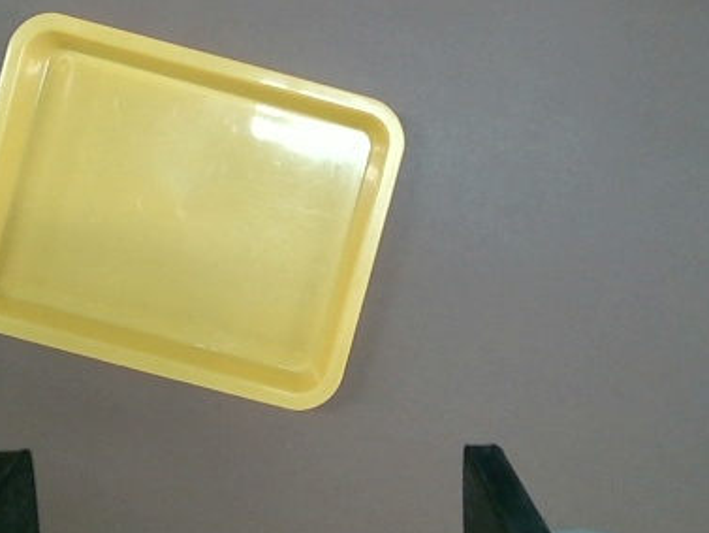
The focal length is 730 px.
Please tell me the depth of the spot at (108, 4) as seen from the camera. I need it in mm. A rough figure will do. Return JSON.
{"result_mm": 582}

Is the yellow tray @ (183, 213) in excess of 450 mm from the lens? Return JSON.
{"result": true}

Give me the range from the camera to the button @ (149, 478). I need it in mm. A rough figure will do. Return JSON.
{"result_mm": null}

